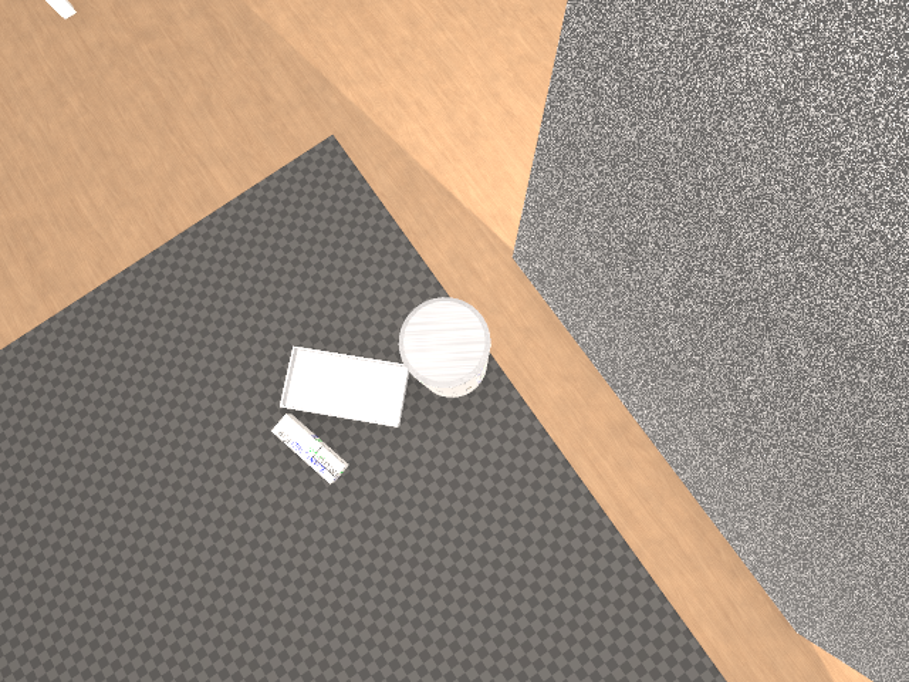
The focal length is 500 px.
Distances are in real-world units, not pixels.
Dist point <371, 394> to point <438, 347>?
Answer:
roughly 14.3 cm
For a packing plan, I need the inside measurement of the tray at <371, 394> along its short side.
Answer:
roughly 5.5 cm
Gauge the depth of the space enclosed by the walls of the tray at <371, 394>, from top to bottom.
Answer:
roughly 0.9 cm
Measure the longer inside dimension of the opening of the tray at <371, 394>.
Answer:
roughly 10.9 cm
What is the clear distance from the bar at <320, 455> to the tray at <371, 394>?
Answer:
roughly 0.5 cm
